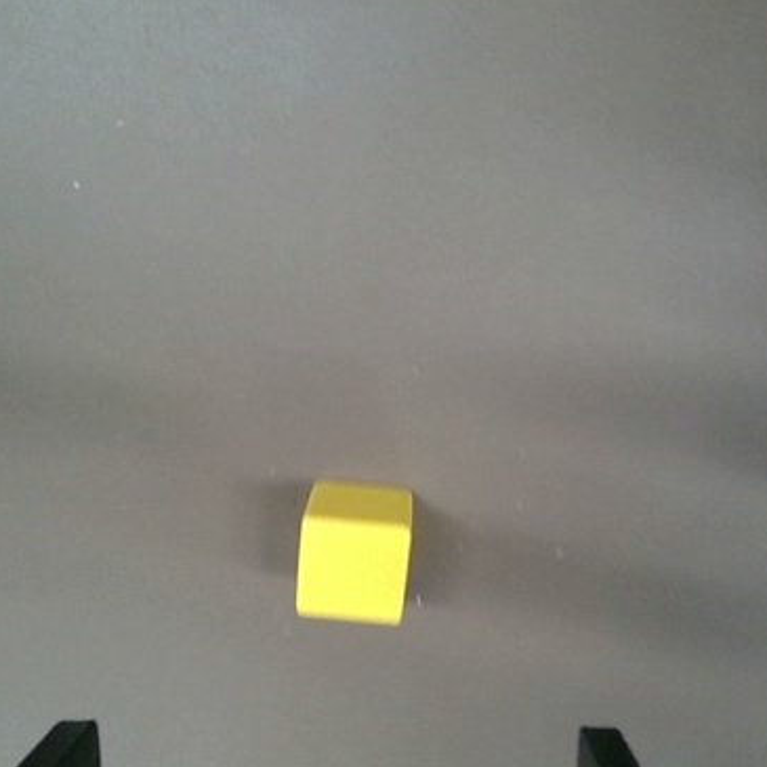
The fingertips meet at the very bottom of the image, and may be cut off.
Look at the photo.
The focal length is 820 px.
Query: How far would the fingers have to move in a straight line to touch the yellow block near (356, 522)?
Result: About 20.6 cm.
